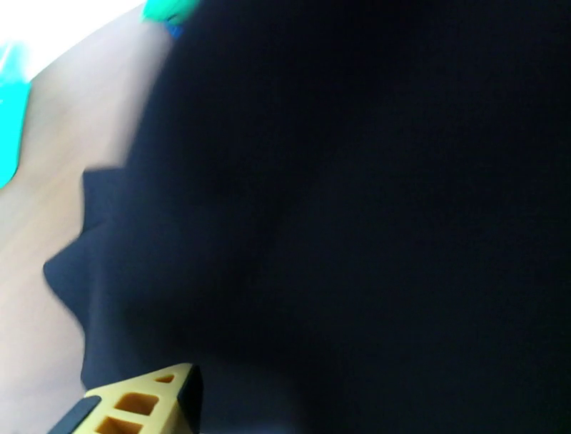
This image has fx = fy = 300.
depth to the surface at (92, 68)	307 mm.
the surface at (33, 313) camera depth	221 mm.
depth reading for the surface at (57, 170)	263 mm.
